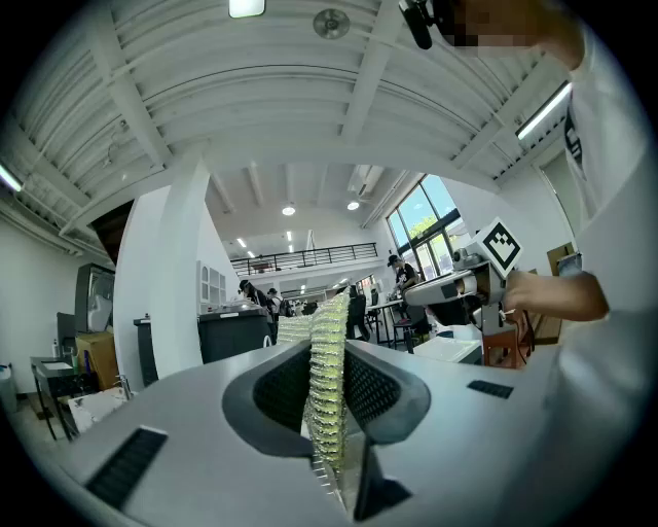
Which is farther from the spot the photo was taken from, the surface at (220, 299) or the surface at (404, 325)?
Options: the surface at (404, 325) | the surface at (220, 299)
the surface at (220, 299)
Which is farther from the spot the photo was taken from, the surface at (233, 165) or the surface at (208, 275)?
Options: the surface at (208, 275) | the surface at (233, 165)
the surface at (208, 275)
Which is farther from the spot the photo was taken from, the surface at (431, 222) or the surface at (358, 123)?
Options: the surface at (431, 222) | the surface at (358, 123)
the surface at (431, 222)
depth of the surface at (394, 190)
Options: 11.03 m | 2.50 m | 23.17 m | 5.25 m
5.25 m
